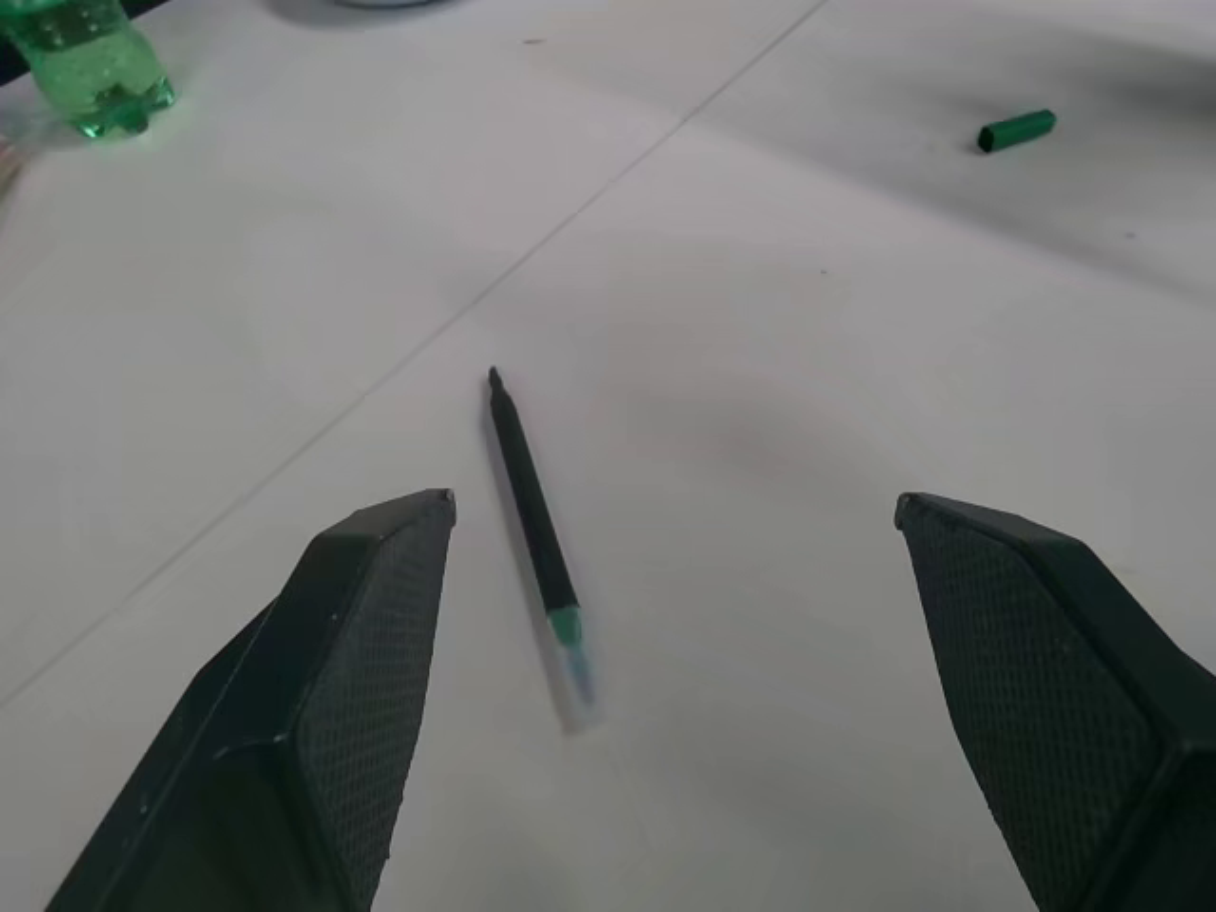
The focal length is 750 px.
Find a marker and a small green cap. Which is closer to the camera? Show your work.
Marker: pixel (563, 612), depth: about 21.4 cm
Small green cap: pixel (1015, 132), depth: about 31.0 cm
Compare the depths: 21.4 < 31.0
Closer: marker
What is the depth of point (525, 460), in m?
0.25
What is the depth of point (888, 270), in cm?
28.2
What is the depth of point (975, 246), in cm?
28.4
